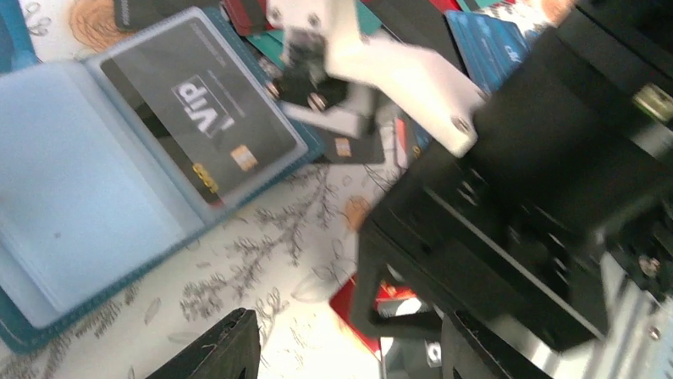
(1) Name the side of the blue vip card seen at column 489, row 39 where the black VIP card seen at column 225, row 136 isn't, right or left.
Solution: right
(2) Suppose a depth sensor's output is colored so far things are bright and near things are dark. Which of the black VIP card seen at column 225, row 136 or the blue vip card seen at column 489, row 39 shows up brighter?
Solution: the blue vip card
(3) Seen from the camera, does reaching the black VIP card seen at column 225, row 136 from its right put the hand between the blue vip card seen at column 489, row 39 and the black VIP card seen at column 225, row 136?
Solution: yes
(4) If the goal is to get the card holder seen at column 25, row 333 nearer the photo's vertical midline, should I tap its left or right side?
Solution: left
